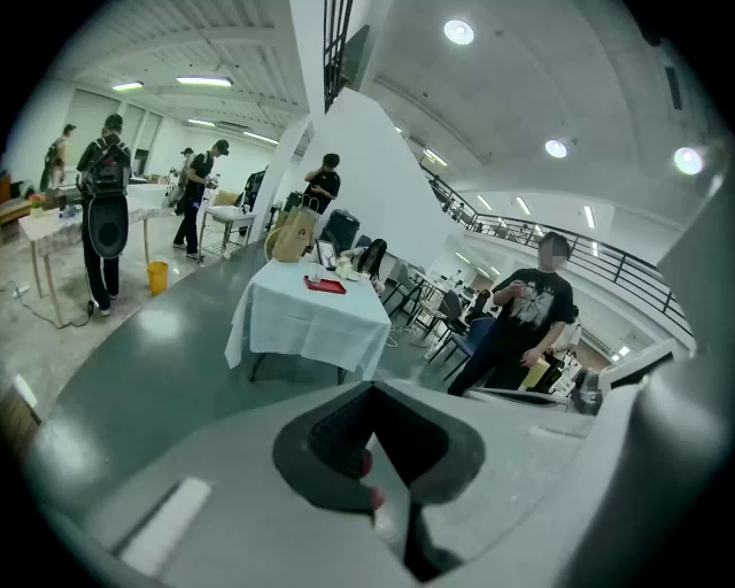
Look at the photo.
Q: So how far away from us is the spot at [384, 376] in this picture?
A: 1.41 m
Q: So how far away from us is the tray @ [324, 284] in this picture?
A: 0.83 m
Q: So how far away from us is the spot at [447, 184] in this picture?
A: 4.40 m
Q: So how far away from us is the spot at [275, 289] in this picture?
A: 0.60 m
